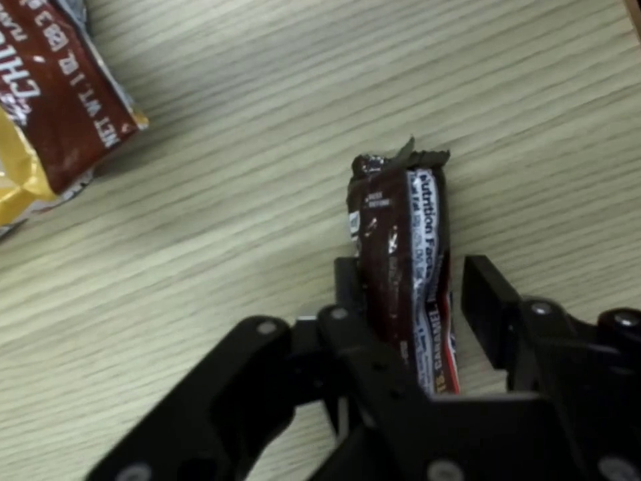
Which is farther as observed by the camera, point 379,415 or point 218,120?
point 218,120

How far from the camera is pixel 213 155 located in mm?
185

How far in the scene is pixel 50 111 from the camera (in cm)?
14.2

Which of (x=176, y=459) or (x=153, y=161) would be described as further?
(x=153, y=161)

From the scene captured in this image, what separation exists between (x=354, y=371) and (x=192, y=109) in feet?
0.42

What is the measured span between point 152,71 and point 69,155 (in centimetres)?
5.8

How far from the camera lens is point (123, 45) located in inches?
7.32

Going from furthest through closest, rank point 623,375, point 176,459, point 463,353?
point 463,353 → point 623,375 → point 176,459

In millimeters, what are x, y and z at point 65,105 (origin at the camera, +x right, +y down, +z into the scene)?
(-74, -39, 143)

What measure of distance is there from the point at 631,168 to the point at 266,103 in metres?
0.14

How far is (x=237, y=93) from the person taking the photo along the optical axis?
0.18 meters

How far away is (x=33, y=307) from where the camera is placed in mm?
186

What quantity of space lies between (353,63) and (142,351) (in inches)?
5.29

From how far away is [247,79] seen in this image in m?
0.18

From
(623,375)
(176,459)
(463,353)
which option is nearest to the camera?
(176,459)

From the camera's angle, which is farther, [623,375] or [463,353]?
[463,353]

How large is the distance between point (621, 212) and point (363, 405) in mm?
144

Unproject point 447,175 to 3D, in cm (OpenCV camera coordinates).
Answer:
(4.7, -2.4, 18.2)

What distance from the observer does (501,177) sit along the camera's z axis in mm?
182

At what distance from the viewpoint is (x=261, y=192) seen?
7.26 inches

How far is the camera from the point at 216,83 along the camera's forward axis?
0.18 meters

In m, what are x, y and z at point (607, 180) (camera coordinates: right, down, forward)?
(0.106, -0.022, 0.181)

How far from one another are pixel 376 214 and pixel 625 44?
0.12m
